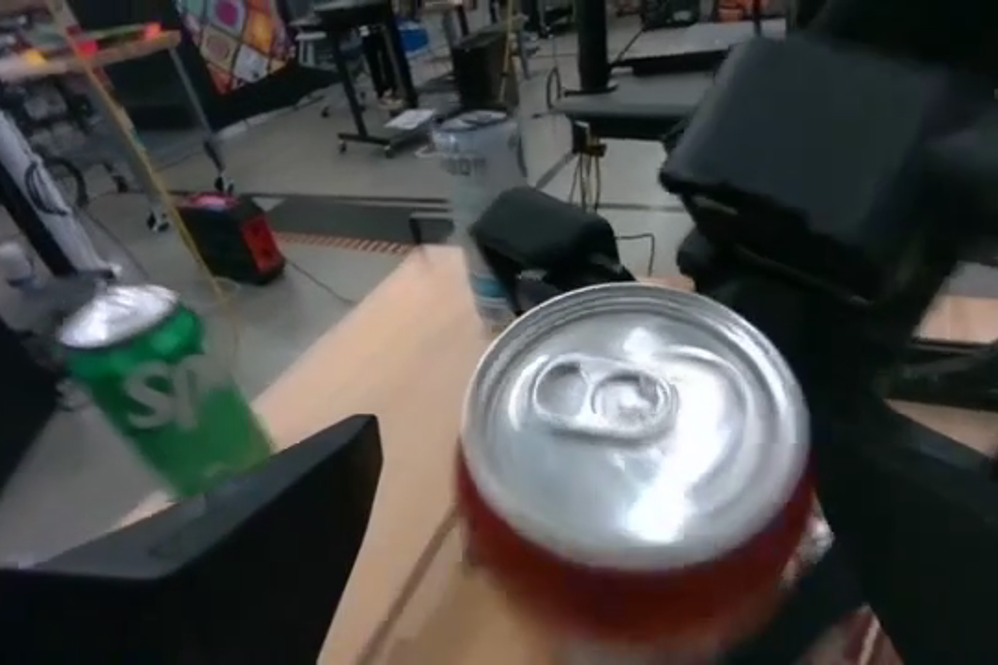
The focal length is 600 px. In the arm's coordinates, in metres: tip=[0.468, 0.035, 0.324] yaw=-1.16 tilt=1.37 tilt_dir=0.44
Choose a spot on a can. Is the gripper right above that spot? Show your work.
Can: at (632, 471)
Going straight down, the gripper lands at: (596, 442)
Offset right in the picture ≈ 0.005 m
Offset up in the picture ≈ -0.013 m
Picture right, in the arm's axes = (cos(yaw), sin(yaw)) = (cos(-1.16), sin(-1.16)) = (0.399, -0.917)
Picture up, in the arm's axes = (-sin(yaw), cos(yaw)) = (0.917, 0.399)
Move = offset right · picture right + offset up · picture up = 0.005 · (0.399, -0.917) + (-0.013) · (0.917, 0.399) = (-0.010, -0.010) m
Target = tip + move = (0.468, 0.035) + (-0.010, -0.010) = (0.458, 0.025) m
Length of the move = √((-0.010)² + (-0.010)²) = 0.014 m
Lined up (within 0.02 m)? 0.014 < 0.02, so yes
